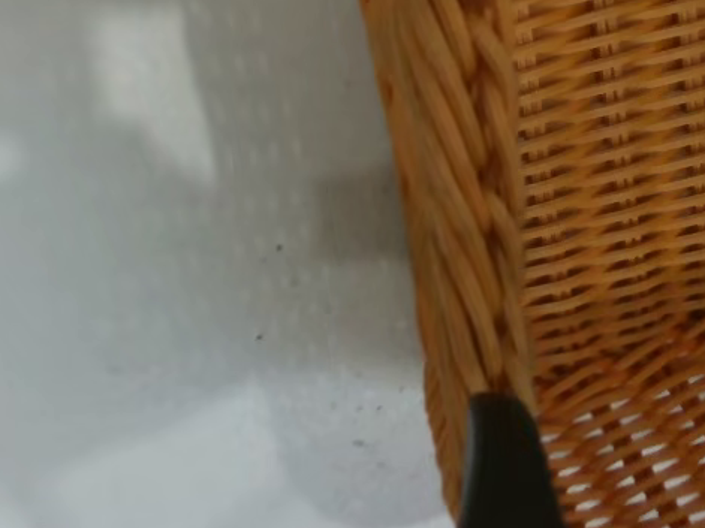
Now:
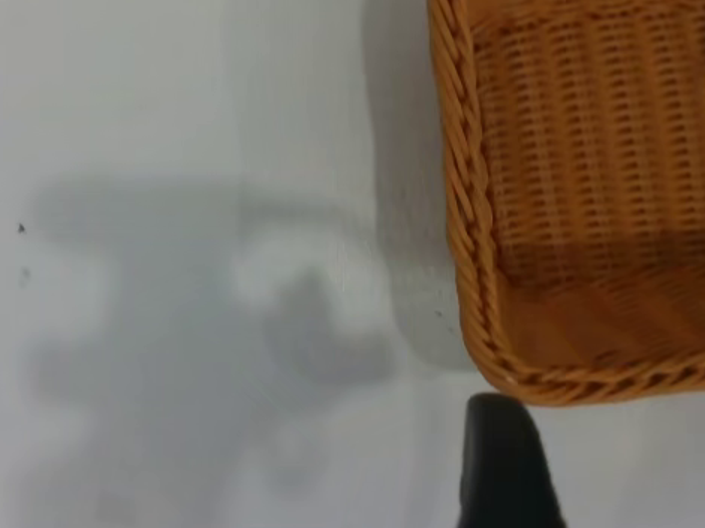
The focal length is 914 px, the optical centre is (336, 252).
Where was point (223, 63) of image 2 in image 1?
out of view
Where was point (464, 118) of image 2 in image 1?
[485, 213]
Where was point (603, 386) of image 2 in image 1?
out of view
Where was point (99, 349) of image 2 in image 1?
out of view
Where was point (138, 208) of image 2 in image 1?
out of view
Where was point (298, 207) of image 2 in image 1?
[70, 299]
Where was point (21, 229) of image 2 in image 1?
out of view
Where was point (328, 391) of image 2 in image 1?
out of view
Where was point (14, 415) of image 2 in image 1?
out of view
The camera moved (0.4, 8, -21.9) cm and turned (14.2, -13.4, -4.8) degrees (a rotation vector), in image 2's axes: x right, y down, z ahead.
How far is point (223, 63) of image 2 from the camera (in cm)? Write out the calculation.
Same point in image 1: out of view, so can't triangulate
Estimated depth ≈ 41.8 cm
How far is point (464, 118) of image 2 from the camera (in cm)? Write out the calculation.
Same point in image 1: (485, 213)
Lens distortion: small
Corrected for the turn = (485, 213) rotated by (-14.2, 13.4, 4.8) degrees = (718, 472)
Disparity in y = 472 - 118 = 354 px
Pixels from centre = 472 - 252 = 220 px
Depth = (focal length * move down - pixels from centre * move ahead) / disparity = (914 * 8 - 220 * (-21.9)) / 354 = (7312 - (-4818)) / 354 = 12130 / 354 = 34.3 cm
